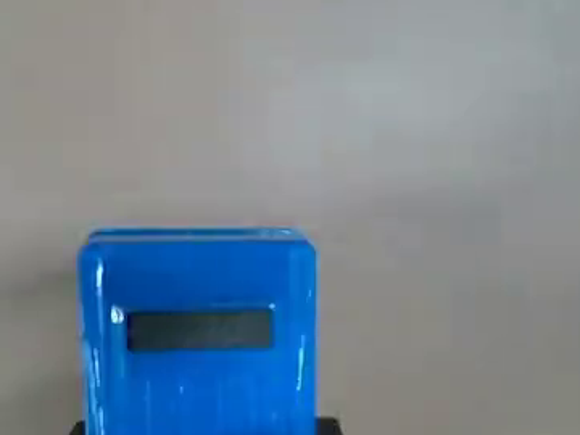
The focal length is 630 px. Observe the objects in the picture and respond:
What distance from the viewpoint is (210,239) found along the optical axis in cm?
13.0

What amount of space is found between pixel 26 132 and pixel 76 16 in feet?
0.17

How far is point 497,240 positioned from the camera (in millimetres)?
275

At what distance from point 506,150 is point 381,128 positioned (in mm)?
55

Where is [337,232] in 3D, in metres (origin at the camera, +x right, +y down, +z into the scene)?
(0.020, 0.007, 0.270)

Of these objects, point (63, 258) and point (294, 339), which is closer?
point (294, 339)

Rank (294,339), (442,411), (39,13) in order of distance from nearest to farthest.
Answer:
(294,339)
(39,13)
(442,411)

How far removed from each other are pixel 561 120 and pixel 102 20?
0.657 feet

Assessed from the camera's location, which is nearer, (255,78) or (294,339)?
(294,339)

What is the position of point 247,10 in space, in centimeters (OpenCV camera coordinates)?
(-1.8, -8.7, 26.3)

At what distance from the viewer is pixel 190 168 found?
0.867 feet

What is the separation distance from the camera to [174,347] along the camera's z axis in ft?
0.42

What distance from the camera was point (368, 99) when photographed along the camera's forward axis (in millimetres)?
269

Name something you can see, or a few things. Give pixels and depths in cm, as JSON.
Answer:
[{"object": "blue eraser", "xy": [200, 397], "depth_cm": 13.1}]

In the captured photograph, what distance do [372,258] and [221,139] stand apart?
83 mm

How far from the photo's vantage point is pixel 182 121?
0.863 feet

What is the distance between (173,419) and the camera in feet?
0.43

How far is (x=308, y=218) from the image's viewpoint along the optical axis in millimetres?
269
